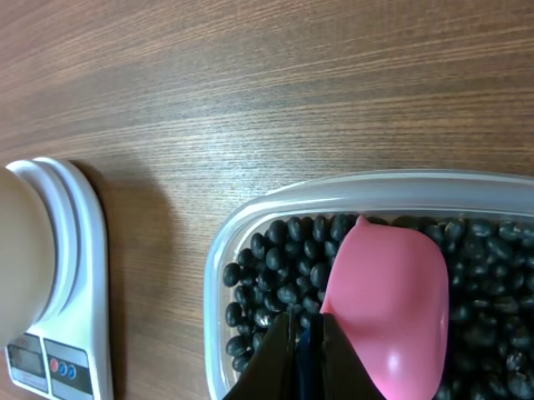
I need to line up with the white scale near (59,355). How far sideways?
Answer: left: 21.5 cm
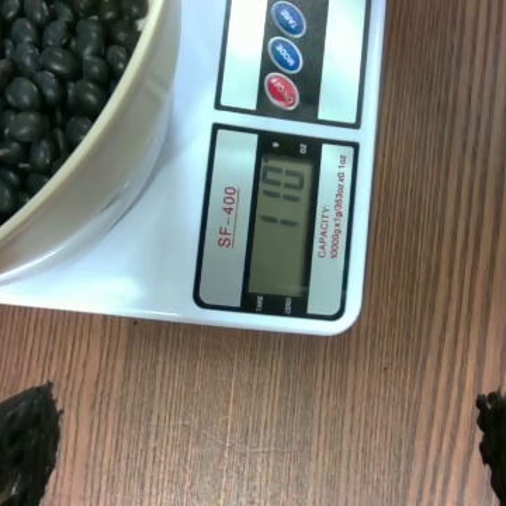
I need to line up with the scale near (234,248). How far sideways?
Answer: left: 1.7 cm
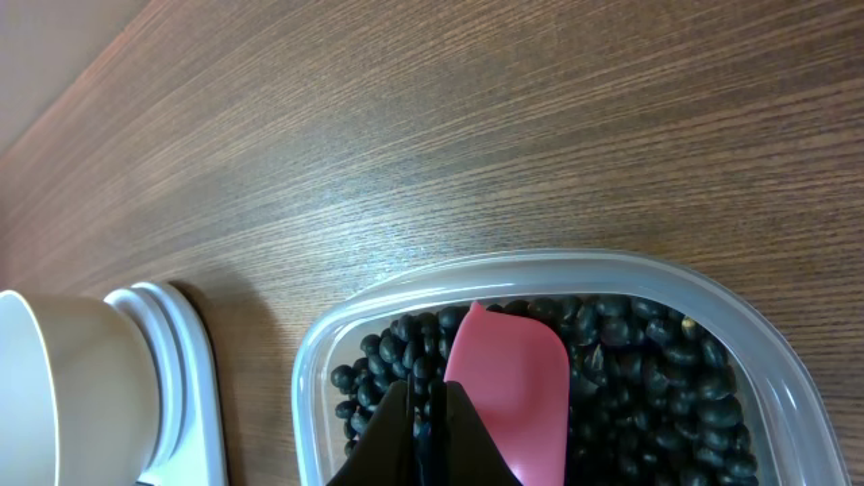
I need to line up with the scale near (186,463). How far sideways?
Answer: left: 17.5 cm
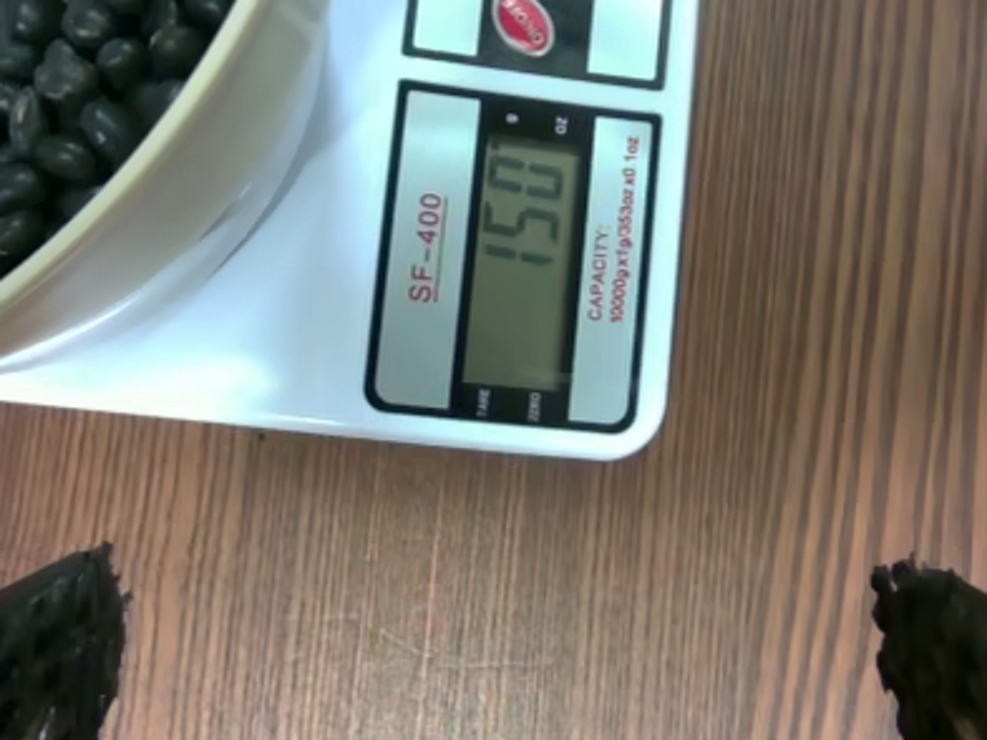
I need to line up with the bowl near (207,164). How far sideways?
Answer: left: 3.8 cm
